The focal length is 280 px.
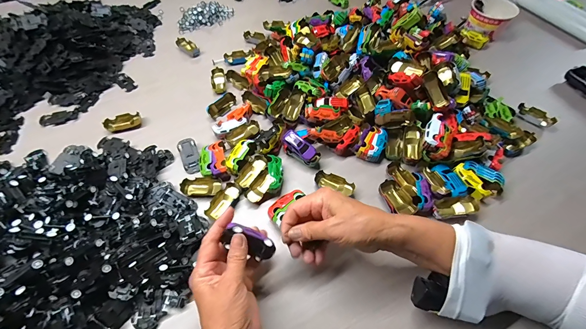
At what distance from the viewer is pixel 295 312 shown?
34.5 centimetres

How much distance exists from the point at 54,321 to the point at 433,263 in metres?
0.428

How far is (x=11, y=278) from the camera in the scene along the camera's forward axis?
1.023 feet

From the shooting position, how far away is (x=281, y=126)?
50.4 centimetres

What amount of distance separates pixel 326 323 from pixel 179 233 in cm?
22.4

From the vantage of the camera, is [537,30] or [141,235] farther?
[537,30]

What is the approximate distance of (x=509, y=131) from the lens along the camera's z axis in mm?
477

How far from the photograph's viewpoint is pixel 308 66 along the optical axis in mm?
588

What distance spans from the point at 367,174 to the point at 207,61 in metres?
0.440

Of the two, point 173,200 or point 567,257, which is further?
point 173,200

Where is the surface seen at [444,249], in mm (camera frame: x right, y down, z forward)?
(168, 94, 309)

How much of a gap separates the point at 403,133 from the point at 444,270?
0.254 m

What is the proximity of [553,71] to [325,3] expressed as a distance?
560 millimetres

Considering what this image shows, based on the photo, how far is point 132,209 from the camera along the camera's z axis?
42.2 cm

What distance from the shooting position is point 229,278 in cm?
28.6

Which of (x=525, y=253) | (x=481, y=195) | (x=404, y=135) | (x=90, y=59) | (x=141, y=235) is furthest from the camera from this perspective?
(x=90, y=59)

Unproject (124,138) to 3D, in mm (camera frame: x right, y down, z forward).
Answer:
(-305, -48, 504)

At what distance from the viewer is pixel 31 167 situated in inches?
18.40

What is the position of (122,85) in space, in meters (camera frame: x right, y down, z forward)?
(-0.363, -0.169, 0.592)

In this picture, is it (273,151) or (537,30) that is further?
(537,30)

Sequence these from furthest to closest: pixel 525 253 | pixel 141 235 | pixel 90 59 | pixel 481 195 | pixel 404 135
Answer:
pixel 90 59 > pixel 404 135 > pixel 481 195 > pixel 141 235 > pixel 525 253

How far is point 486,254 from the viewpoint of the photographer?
0.296 metres

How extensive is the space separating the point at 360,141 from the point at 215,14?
52.9cm
